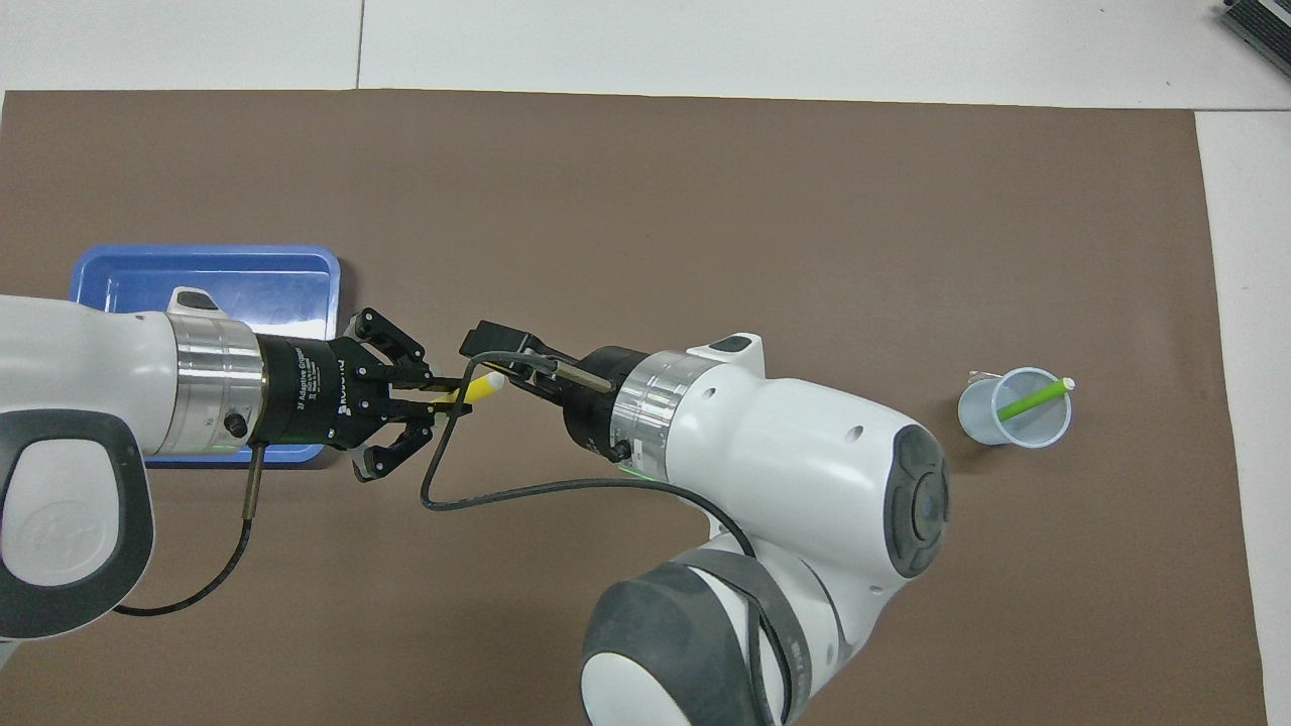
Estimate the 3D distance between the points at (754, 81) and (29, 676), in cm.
115.9
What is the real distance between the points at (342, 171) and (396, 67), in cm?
16.4
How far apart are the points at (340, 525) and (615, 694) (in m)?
0.641
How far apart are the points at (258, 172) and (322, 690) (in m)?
0.658
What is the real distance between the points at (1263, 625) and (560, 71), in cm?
113.6
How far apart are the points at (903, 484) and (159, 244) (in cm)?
94.2
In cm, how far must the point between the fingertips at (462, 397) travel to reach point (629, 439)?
24.5
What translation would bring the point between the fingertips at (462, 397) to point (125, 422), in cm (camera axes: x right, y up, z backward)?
-12.3, -0.2, 22.6
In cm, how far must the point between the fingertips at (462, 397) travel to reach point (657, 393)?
26.1
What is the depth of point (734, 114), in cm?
93.3
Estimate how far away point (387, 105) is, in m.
0.925
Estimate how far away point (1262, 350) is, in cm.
89.2
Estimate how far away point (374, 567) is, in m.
0.841
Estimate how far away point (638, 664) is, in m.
0.309
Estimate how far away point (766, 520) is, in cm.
35.1
